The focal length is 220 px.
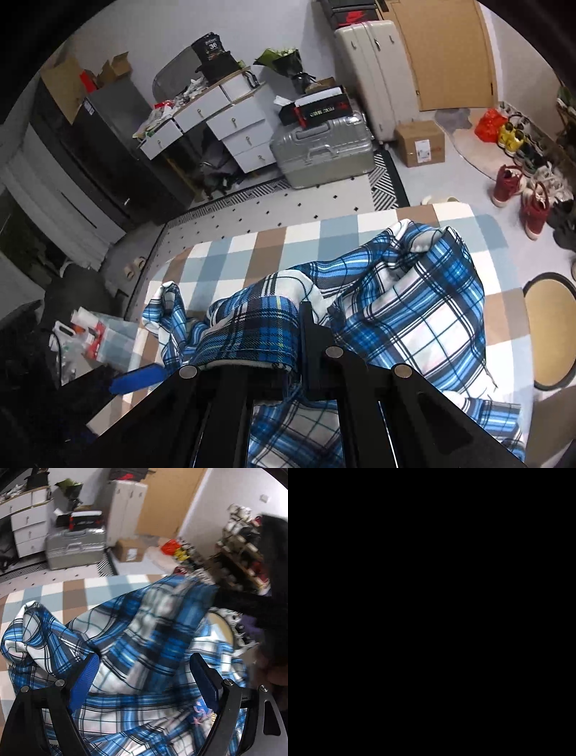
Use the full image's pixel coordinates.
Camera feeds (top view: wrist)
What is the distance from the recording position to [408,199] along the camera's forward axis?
81.1cm

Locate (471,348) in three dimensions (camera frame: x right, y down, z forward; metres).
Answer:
(0.145, 0.082, 0.125)

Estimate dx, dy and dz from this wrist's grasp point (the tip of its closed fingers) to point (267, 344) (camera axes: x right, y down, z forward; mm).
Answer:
(-11, 0, -49)

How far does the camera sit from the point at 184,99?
1037 mm

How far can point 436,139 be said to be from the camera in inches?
30.22

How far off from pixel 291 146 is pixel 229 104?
494 mm

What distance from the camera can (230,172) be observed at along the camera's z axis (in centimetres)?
143.5

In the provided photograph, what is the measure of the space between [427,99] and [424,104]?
0.056 metres

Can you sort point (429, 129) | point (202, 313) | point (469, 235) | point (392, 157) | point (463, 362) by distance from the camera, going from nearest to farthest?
point (463, 362), point (469, 235), point (202, 313), point (429, 129), point (392, 157)

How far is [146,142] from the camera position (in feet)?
3.709

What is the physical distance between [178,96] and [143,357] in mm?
1513

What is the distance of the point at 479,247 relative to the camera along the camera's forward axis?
8.45 inches

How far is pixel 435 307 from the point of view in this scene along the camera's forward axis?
15.0 cm

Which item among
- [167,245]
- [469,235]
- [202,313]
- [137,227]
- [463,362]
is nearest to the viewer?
[463,362]

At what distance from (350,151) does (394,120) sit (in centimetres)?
32.9

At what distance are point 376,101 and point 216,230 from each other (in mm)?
1140

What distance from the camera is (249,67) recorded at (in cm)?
97.0

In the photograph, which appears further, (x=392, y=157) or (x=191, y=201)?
(x=191, y=201)

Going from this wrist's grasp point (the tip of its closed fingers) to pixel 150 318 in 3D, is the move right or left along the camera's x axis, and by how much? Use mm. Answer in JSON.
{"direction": "left", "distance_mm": 196}

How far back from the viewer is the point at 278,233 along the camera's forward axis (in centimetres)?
38.1

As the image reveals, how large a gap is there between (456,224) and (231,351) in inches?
12.26

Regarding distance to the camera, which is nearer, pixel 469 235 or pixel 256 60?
pixel 469 235

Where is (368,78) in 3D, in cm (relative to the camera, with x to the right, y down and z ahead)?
(33.8, -77.4, 74.6)

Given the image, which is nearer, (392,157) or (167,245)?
(392,157)

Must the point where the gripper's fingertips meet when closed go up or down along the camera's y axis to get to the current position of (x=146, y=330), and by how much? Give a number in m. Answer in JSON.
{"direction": "down", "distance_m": 0.133}

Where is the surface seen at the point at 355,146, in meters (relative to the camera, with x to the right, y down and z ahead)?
(0.263, -0.441, 0.865)

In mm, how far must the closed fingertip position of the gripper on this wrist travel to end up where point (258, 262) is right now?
238
